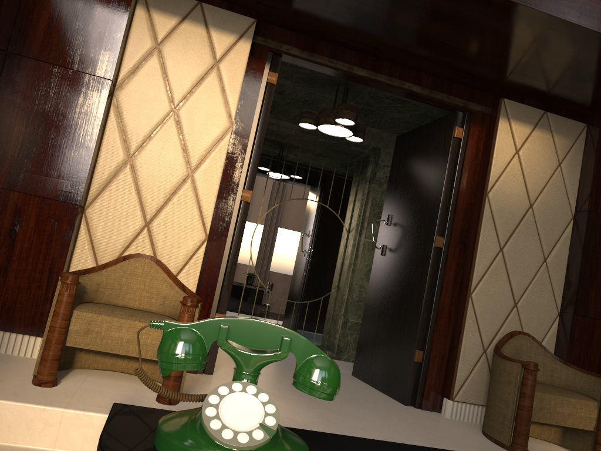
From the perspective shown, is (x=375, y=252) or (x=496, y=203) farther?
(x=375, y=252)

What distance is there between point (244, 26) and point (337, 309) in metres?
2.68

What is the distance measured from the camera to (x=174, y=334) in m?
0.51

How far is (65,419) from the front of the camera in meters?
1.73

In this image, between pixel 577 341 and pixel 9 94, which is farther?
pixel 577 341

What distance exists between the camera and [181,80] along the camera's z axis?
2.62 metres

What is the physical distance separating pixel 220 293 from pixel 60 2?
5.24ft

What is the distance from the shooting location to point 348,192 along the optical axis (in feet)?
15.8

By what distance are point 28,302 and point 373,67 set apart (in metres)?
2.18

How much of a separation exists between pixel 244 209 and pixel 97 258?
31.1 inches

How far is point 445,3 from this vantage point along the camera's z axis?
7.73 ft

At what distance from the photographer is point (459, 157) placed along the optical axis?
124 inches

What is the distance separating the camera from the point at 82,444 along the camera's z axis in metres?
1.73

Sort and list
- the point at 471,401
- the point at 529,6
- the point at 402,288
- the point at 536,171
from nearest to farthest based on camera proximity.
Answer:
the point at 529,6 < the point at 471,401 < the point at 536,171 < the point at 402,288

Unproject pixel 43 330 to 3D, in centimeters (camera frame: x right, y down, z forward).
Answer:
(-114, 47, 232)

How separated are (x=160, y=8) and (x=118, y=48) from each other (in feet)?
1.09

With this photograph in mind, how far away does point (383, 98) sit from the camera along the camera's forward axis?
386 cm

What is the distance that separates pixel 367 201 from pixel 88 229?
2.67 metres

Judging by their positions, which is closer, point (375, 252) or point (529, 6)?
point (529, 6)

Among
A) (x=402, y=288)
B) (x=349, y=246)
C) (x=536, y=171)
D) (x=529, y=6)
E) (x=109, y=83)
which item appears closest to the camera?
(x=529, y=6)

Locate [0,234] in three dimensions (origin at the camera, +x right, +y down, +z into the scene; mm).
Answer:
(-1323, 38, 2298)

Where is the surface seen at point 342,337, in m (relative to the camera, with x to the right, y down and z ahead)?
(0.36, 0.96, 4.45)

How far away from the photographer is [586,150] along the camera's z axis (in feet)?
10.4
